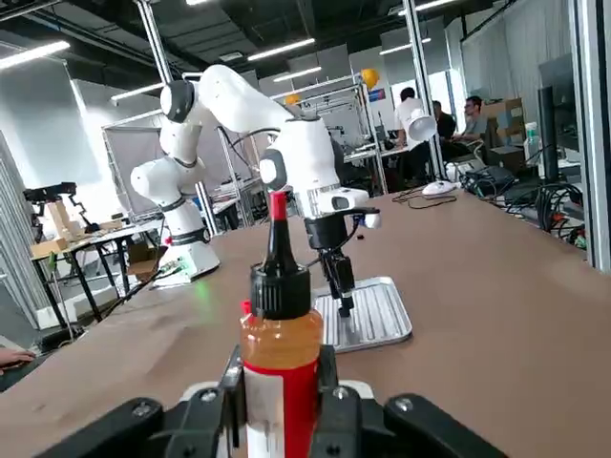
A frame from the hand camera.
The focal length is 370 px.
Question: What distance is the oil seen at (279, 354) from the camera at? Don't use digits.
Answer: twelve centimetres

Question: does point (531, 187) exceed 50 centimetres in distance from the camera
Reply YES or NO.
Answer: YES

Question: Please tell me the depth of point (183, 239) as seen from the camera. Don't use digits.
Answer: one hundred twenty centimetres

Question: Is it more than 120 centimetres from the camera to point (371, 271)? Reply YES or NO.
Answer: NO

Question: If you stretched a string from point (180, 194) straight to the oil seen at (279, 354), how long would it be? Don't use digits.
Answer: one hundred thirteen centimetres

